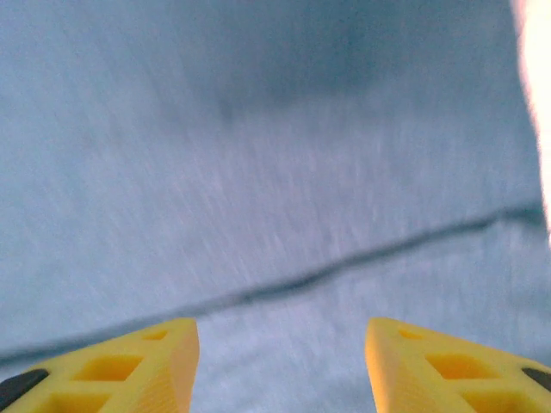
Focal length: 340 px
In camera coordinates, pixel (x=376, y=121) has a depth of 171 millimeters.
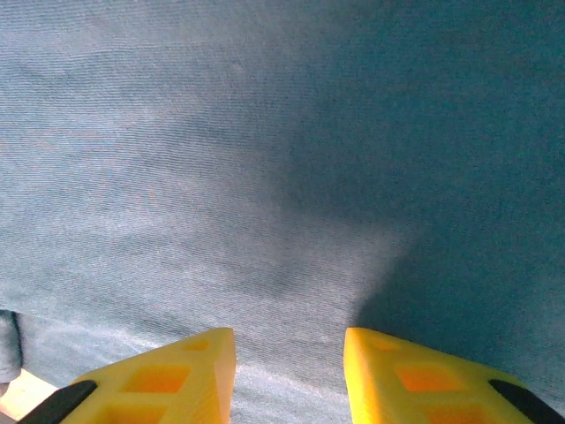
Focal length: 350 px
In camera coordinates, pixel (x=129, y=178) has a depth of 109 millimeters.
